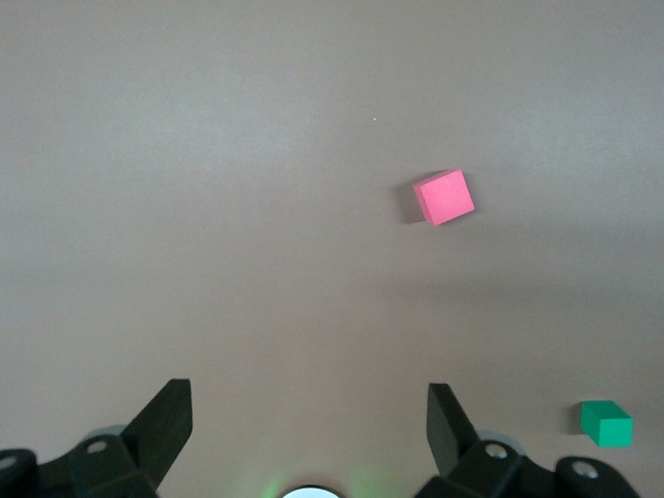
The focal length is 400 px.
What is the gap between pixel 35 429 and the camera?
70.8cm

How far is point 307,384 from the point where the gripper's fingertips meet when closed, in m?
0.536

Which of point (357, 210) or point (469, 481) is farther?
point (357, 210)

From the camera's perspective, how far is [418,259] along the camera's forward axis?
24.70 inches

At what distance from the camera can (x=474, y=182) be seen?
601 mm

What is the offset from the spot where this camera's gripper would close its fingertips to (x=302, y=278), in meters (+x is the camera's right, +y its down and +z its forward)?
(-0.042, -0.022, 0.475)

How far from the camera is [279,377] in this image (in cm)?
67.4

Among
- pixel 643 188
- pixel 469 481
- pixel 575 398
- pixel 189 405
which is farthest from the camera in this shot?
pixel 575 398

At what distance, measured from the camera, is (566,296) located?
24.87 inches

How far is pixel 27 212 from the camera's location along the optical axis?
0.631 meters

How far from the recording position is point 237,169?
0.608 metres

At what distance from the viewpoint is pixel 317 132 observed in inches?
23.38

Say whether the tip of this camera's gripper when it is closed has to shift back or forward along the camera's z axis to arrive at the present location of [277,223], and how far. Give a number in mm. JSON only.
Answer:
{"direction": "forward", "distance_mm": 459}

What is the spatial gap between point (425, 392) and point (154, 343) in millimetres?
462

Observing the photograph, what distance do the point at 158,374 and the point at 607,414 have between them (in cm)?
73.7

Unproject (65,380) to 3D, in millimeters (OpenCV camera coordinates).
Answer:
(-465, 219, 688)

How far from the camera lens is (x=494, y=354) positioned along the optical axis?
655mm

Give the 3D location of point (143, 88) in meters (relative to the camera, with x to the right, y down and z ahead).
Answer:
(-0.283, -0.243, 0.589)

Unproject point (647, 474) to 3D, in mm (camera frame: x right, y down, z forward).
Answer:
(538, 381, 690)

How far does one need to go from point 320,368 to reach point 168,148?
42.2cm

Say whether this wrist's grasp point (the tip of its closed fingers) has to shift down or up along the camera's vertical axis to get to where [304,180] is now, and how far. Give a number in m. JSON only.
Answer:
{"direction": "up", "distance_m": 0.173}

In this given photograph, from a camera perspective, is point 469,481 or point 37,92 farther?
point 37,92

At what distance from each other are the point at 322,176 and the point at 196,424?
47.9 cm

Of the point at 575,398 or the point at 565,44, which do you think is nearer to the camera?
the point at 565,44

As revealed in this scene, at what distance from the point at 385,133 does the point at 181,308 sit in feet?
1.398

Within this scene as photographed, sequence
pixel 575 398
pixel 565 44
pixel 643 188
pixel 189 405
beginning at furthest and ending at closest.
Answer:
pixel 575 398
pixel 643 188
pixel 565 44
pixel 189 405

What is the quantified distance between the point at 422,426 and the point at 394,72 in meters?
0.571
